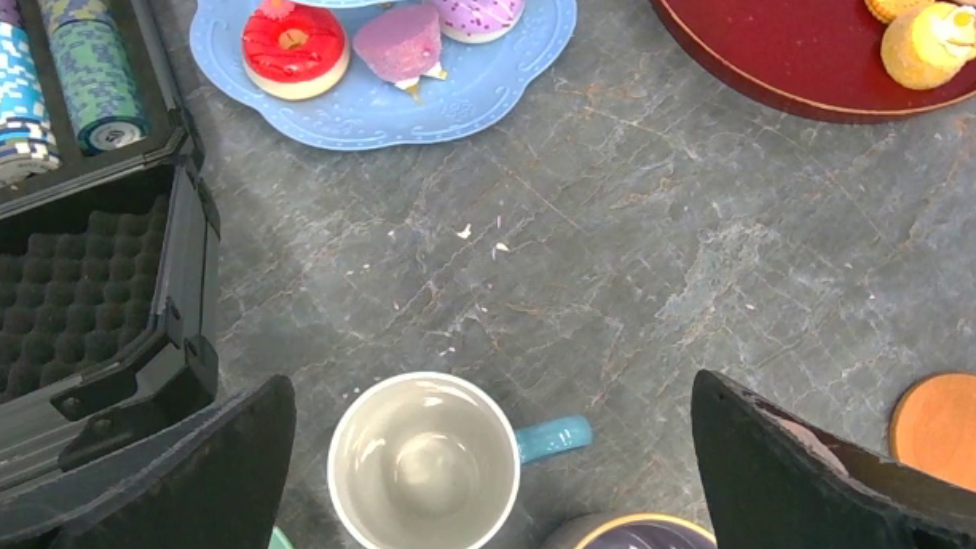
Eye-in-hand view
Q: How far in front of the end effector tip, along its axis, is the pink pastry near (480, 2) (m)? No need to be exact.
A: Around 0.35 metres.
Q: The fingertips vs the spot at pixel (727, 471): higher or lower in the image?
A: Higher.
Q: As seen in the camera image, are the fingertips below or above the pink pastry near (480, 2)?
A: Below.
